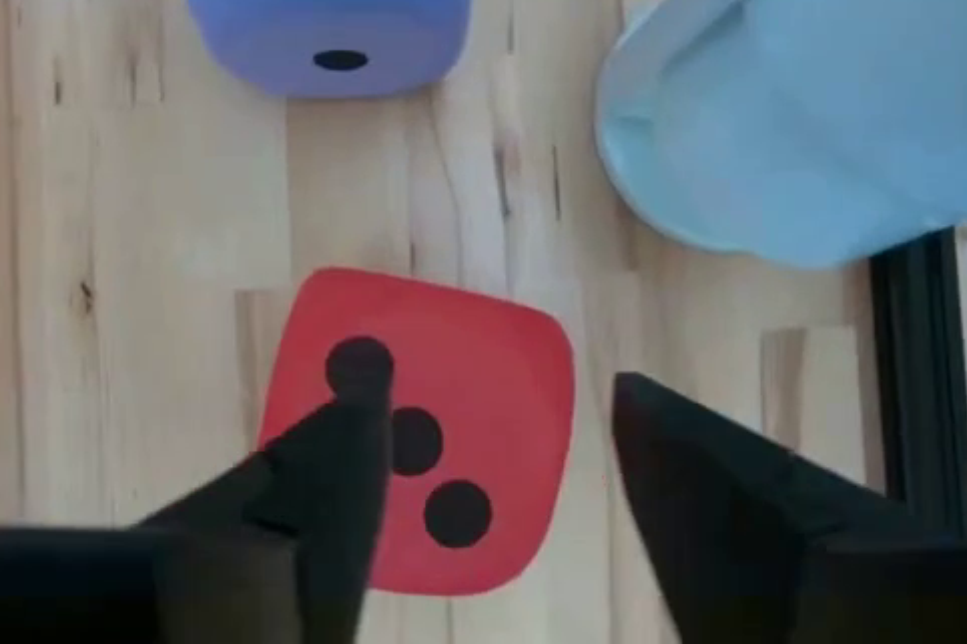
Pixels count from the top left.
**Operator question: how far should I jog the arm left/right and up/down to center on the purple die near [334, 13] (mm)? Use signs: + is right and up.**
[-40, +63]

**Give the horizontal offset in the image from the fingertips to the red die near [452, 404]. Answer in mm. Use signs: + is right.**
-8

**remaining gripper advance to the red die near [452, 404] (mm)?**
47

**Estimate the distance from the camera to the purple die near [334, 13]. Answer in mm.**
176

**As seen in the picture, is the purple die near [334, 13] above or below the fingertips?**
above

